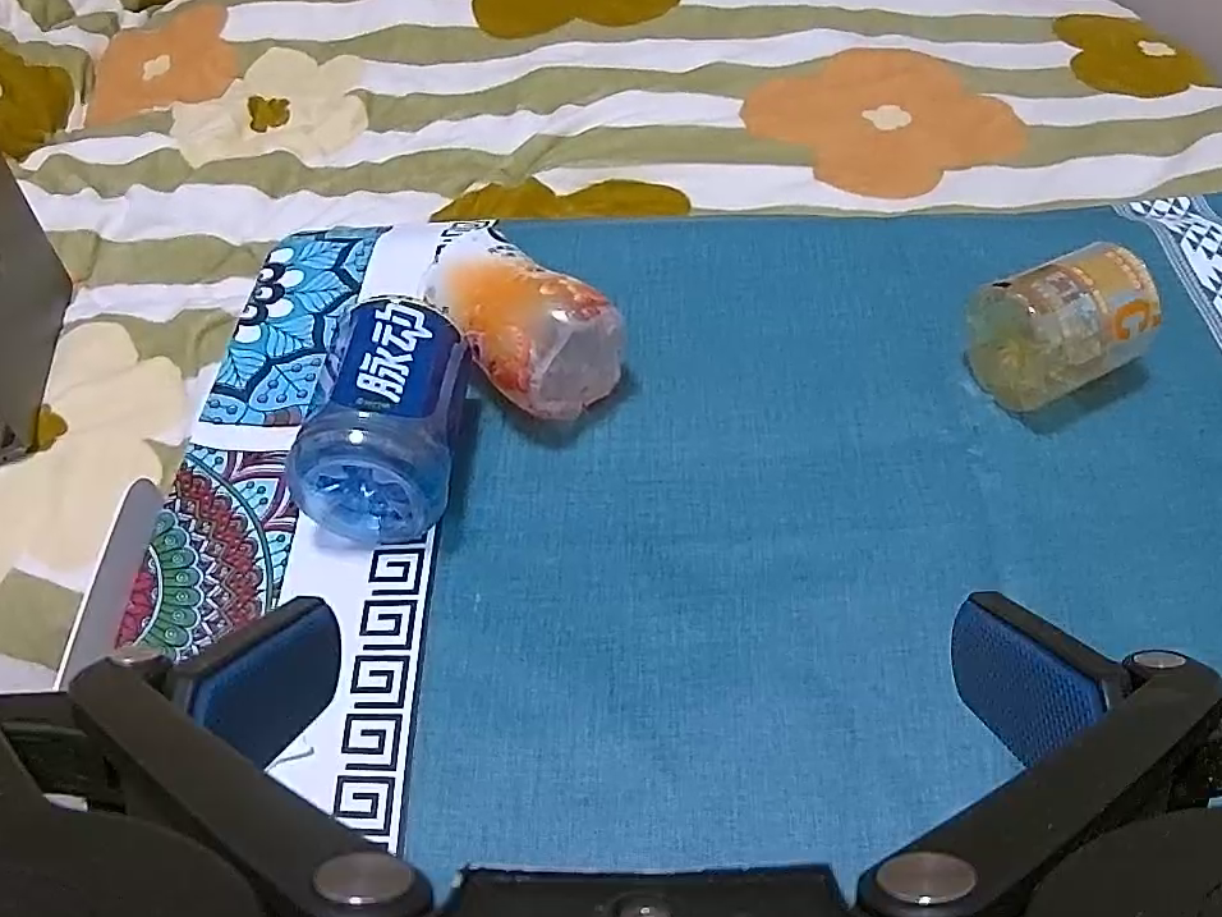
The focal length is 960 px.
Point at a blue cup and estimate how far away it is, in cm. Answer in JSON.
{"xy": [381, 423], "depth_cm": 34.5}
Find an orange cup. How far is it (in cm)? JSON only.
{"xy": [545, 331], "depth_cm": 38.6}
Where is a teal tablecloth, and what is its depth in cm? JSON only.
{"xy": [730, 523], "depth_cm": 37.9}
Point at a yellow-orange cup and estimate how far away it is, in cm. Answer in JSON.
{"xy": [1065, 325], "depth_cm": 37.5}
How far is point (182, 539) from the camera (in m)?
0.369
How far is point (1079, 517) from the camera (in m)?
0.370
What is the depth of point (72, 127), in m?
1.053
